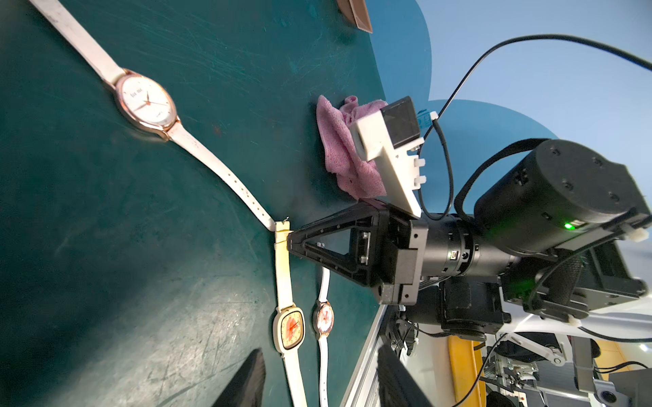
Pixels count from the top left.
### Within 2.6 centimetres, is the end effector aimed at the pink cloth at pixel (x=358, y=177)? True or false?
false

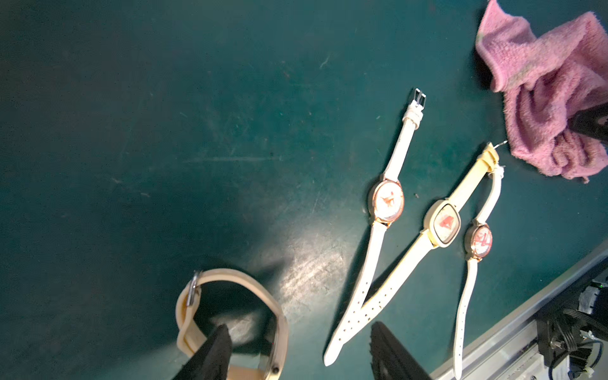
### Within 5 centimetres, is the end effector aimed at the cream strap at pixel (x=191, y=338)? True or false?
false

